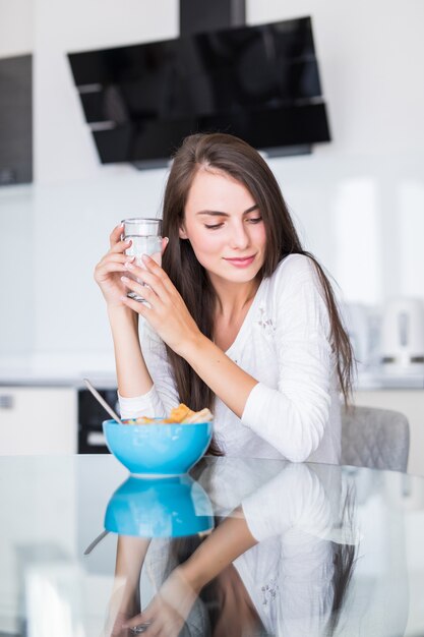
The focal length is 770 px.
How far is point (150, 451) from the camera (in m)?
1.08
